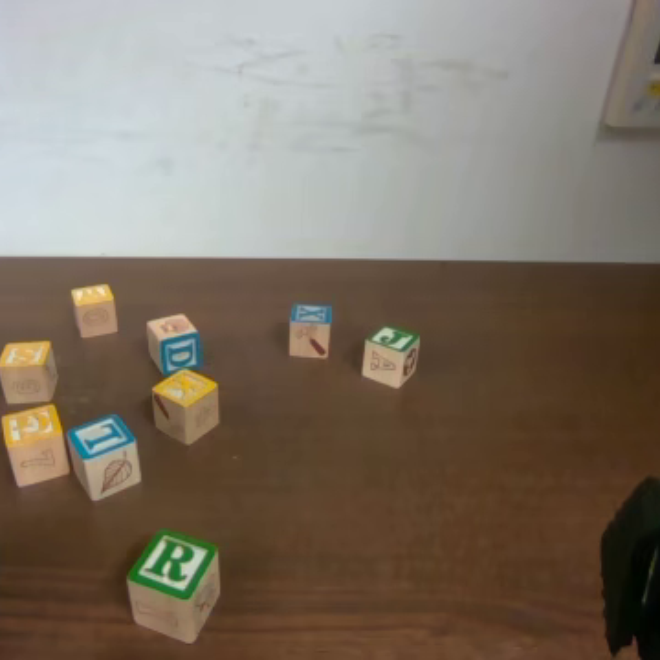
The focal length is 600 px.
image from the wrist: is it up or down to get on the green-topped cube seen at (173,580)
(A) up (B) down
(B) down
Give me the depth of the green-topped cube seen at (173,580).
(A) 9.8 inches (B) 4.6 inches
(A) 9.8 inches
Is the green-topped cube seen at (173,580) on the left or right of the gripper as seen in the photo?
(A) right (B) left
(B) left
